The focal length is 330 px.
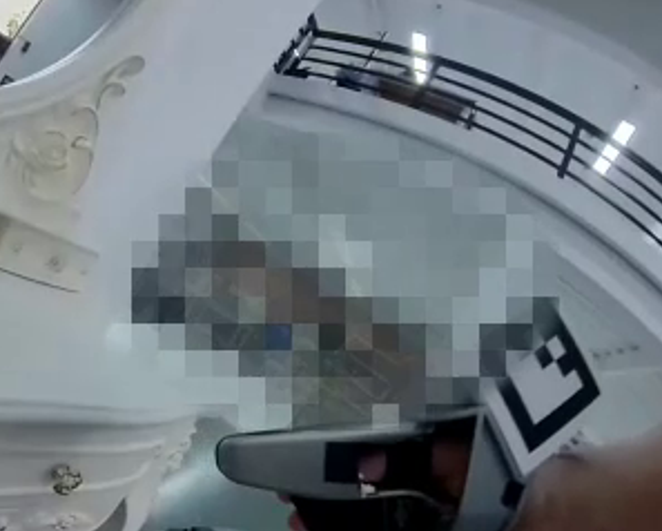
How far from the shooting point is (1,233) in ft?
1.041

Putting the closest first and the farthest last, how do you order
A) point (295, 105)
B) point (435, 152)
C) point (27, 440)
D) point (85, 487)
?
point (27, 440) → point (85, 487) → point (435, 152) → point (295, 105)

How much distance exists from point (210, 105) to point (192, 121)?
64 mm

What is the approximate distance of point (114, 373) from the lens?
0.302 m

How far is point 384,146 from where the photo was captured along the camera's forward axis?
9.615ft

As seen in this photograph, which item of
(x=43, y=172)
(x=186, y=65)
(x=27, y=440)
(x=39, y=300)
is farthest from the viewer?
(x=186, y=65)

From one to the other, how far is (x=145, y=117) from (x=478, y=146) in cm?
270.5

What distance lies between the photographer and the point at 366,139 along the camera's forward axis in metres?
2.977

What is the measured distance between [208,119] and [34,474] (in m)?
0.798

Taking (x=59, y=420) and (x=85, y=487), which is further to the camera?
(x=85, y=487)

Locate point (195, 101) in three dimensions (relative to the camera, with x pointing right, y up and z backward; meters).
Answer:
(-0.267, 0.375, -0.707)

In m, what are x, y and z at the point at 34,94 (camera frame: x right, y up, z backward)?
(-0.399, 0.296, -0.377)

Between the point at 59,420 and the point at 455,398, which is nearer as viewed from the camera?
the point at 455,398

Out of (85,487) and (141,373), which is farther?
(141,373)

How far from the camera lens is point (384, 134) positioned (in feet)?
9.750

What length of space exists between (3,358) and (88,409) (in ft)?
0.291

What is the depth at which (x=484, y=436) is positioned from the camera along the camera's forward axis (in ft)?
0.429

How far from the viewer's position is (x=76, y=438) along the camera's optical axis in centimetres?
21.6

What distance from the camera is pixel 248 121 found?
323.5cm

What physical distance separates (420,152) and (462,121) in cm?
71.6

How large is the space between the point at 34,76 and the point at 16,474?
55.8cm

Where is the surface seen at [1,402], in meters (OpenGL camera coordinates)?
(-0.217, -0.081, -0.139)

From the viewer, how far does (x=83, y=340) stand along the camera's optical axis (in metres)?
0.321
